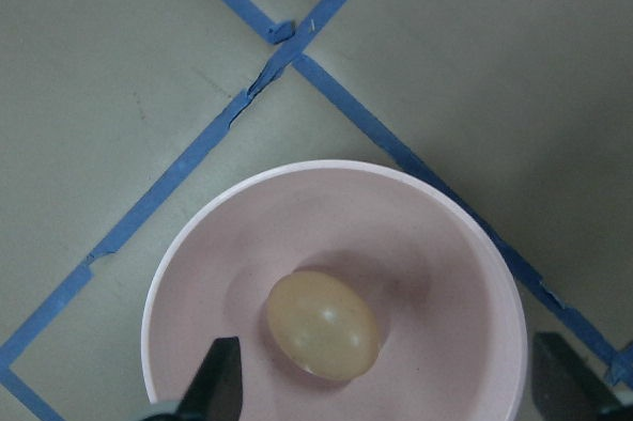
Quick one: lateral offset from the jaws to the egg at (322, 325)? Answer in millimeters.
Left by 22 mm.
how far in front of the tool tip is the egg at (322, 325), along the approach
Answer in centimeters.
5.3 cm.
